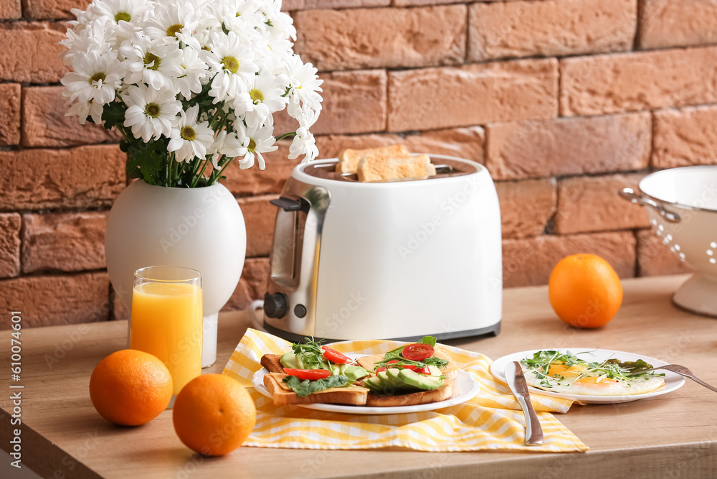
Measure longest side of the white toaster.
Answer: close to 0.27m
What is the longest measurement of the white plate at (x=458, y=398)?
Answer: 0.23m or so.
How long would the plate with fried egg at (x=591, y=375) be if I held it up to a ruler?
Answer: Roughly 0.21m at its longest.
Can you tell how far the white ceramic vase is from the camera?
Answer: 1.28m or so.
Could you tell me whether the white ceramic vase would fit into a gap 0.1m wide? Yes or no?
Answer: No
